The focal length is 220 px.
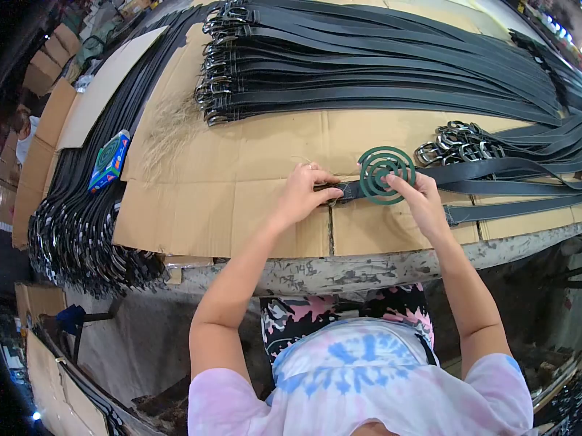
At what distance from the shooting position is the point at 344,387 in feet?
0.705

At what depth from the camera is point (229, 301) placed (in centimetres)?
30.2

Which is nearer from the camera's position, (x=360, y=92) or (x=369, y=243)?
(x=369, y=243)

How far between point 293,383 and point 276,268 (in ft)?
0.656

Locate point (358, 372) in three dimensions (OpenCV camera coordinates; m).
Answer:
(0.086, 0.212, 0.240)

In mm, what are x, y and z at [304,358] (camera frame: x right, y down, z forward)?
(16, 240, 326)

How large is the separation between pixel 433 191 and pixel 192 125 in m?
0.513

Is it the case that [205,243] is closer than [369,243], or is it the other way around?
[369,243]

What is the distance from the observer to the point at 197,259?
0.411m

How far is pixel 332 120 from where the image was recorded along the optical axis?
44.1 centimetres

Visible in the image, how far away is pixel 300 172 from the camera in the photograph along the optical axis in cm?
33.7

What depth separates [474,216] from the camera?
0.326 meters

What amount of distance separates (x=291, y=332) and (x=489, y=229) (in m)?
0.461

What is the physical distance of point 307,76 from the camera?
40.7cm

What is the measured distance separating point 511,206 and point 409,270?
32.3cm

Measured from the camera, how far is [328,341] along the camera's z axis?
332 mm

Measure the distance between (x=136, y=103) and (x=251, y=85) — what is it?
422mm

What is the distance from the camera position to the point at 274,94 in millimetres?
423

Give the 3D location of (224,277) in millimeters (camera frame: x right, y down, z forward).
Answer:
(-98, 86, 308)

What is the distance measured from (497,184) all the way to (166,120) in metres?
0.767
